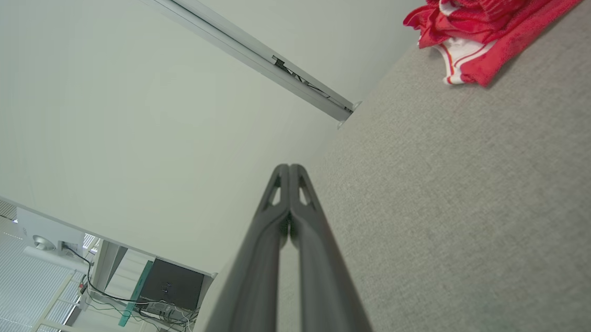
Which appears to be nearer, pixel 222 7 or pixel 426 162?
pixel 426 162

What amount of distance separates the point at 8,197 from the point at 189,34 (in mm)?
1012

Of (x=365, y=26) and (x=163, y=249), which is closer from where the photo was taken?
(x=365, y=26)

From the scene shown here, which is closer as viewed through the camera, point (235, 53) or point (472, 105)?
point (472, 105)

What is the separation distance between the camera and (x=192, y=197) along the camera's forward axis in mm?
953

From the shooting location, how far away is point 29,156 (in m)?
0.835

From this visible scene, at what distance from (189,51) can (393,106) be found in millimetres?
556

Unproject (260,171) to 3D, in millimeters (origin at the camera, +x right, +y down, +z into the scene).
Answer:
(-120, 17, 870)

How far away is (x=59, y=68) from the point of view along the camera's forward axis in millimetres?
666

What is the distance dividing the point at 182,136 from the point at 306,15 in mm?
507

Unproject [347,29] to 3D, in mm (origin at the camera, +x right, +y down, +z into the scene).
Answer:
(125, -333, 608)

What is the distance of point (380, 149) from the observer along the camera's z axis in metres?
0.300

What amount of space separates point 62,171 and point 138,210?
288 mm

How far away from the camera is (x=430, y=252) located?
0.629ft

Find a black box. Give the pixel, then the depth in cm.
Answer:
(171, 286), 202.3 cm

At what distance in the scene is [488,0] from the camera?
0.621 feet

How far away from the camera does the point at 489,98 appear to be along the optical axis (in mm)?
205

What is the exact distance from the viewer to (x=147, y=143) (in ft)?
2.655
